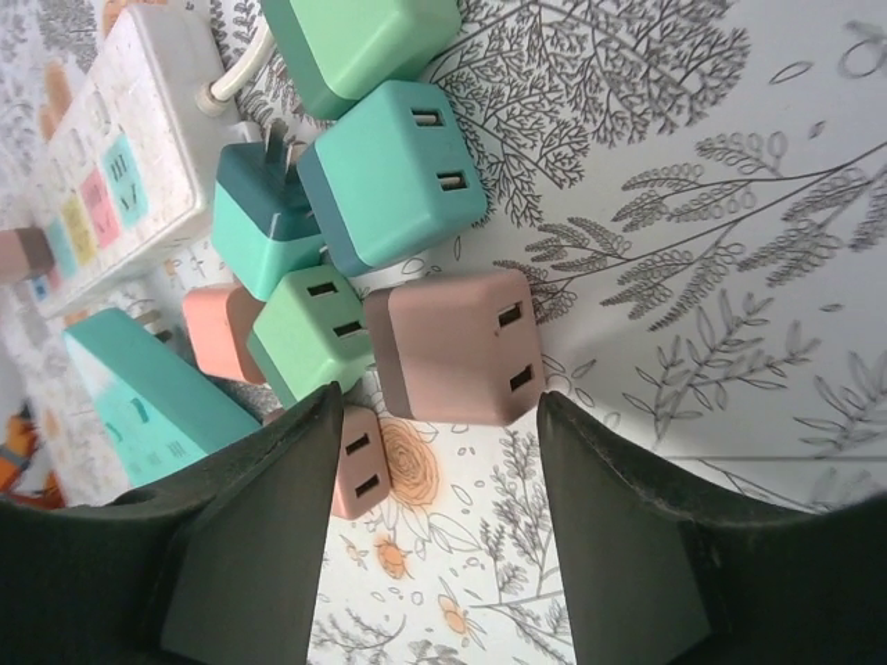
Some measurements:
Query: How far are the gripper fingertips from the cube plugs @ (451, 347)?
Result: 0.016 m.
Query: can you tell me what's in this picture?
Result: a black two-fingered gripper is over a cluster of green, teal and pinkish plug-like blocks on a white surface printed with leafy plants, with a white power-strip-like object off to the left.
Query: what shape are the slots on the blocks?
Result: they're small narrow rectangles.
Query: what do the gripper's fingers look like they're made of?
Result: black plastic or rubber
